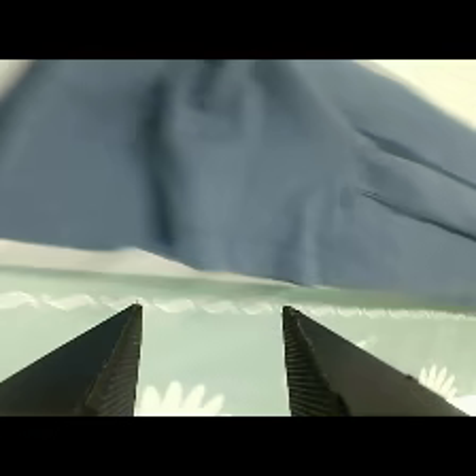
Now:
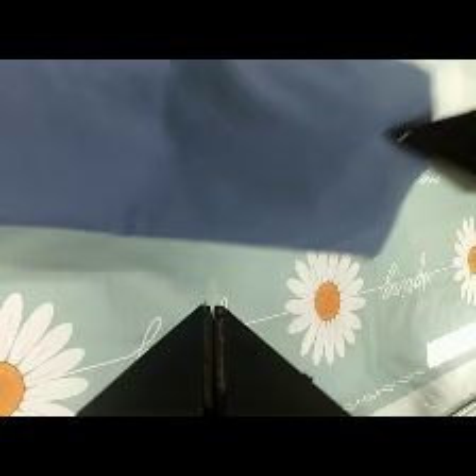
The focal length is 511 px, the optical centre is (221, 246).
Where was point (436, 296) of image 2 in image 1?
out of view
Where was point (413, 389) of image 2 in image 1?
out of view
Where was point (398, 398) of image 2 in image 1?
out of view
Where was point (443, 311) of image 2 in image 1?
out of view
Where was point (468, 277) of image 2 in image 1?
out of view
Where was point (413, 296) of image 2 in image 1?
out of view
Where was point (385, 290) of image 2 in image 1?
out of view
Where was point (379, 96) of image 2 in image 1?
out of view
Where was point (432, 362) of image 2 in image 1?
out of view
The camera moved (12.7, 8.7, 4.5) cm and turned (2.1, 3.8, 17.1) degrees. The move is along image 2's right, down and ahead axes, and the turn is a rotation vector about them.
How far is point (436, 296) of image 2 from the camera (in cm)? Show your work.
Match in image 1: out of view, so can't triangulate
Estimated depth ~ 63.6 cm
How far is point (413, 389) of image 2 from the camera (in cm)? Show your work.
Match in image 1: out of view, so can't triangulate
Estimated depth ~ 60.1 cm
